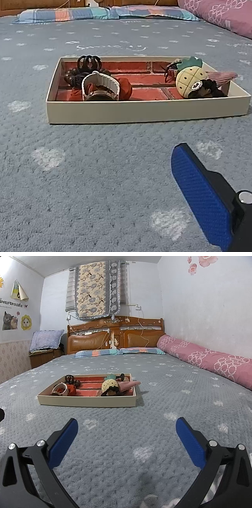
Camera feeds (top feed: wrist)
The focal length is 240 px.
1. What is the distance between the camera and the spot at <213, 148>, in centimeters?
30.4 cm
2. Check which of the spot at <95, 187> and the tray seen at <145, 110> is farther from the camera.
The tray seen at <145, 110>
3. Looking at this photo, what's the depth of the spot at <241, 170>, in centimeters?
26.6 cm
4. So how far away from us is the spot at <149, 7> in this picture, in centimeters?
162.6 cm
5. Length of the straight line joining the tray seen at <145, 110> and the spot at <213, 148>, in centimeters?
11.0 cm
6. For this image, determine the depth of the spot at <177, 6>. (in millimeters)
1847 mm
